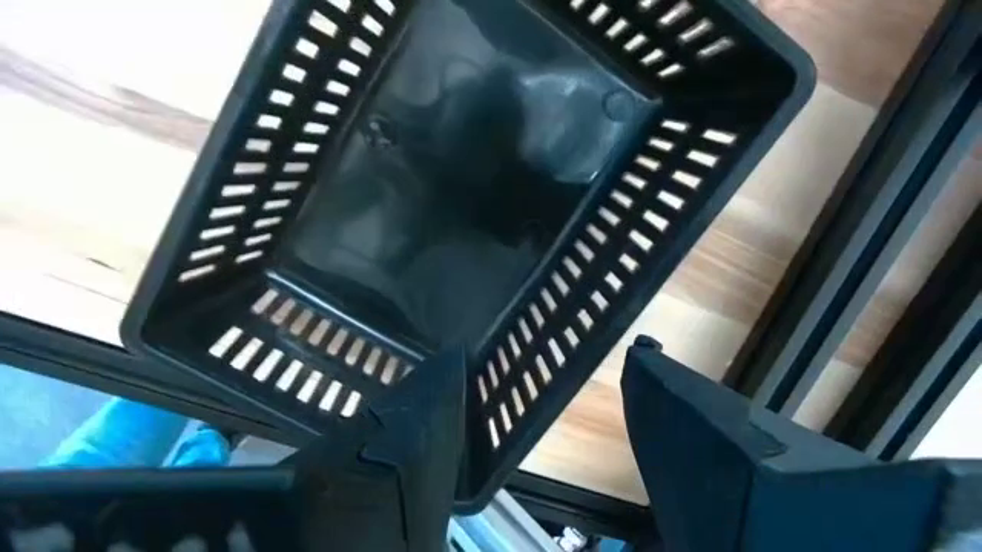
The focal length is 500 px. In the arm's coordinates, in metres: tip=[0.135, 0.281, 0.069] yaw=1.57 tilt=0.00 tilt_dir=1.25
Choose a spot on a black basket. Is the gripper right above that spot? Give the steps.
Black basket: pixel (459, 215)
Going straight down, the gripper lands at: (527, 250)
Gap right in the picture ≈ -0.025 m
Gap up in the picture ≈ 0.014 m
Picture right, in the arm's axes = (cos(yaw), sin(yaw)) = (cos(1.57), sin(1.57)) = (0.001, 1.000)
Picture up, in the arm's axes = (-sin(yaw), cos(yaw)) = (-1.000, 0.001)
Move = gap right × picture right + gap up × picture up = -0.025 × (0.001, 1.000) + 0.014 × (-1.000, 0.001) = (-0.014, -0.025) m
Target = tip + move = (0.135, 0.281) + (-0.014, -0.025) = (0.121, 0.256) m
Length of the move = √((-0.014)² + (-0.025)²) = 0.029 m
Lined up (within 0.02 m)? 0.029 ≥ 0.02, so no
